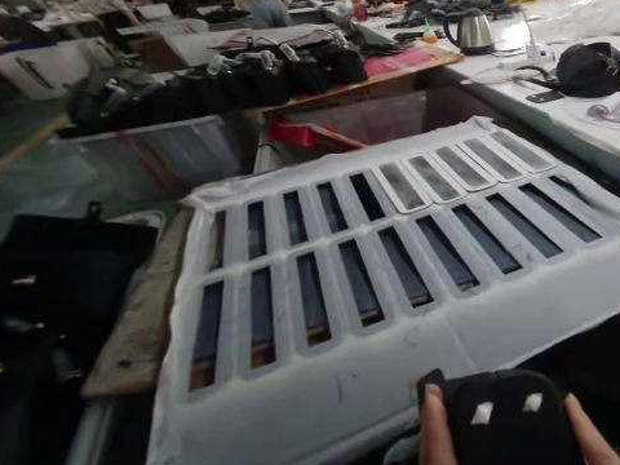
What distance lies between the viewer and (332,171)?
39.40 inches

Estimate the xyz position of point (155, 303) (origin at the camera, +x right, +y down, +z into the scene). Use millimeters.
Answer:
(-238, 142, 888)

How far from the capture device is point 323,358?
63.4 centimetres

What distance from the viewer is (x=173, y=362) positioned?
72.5 cm

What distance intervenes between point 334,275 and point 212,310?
19.5 cm

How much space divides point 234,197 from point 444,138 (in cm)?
52.7

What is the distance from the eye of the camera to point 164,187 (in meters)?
1.692

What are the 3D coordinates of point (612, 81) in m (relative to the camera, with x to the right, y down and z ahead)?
(0.684, -0.450, 0.706)

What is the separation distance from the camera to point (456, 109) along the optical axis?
1402 mm

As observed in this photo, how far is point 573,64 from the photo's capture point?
0.776m

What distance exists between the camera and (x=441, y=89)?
142.4 cm

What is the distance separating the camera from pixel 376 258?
2.411 feet

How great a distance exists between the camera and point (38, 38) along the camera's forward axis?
21.988 ft

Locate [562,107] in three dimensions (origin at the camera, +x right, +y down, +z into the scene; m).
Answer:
(0.566, -0.371, 0.762)

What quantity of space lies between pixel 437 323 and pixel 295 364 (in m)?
0.197
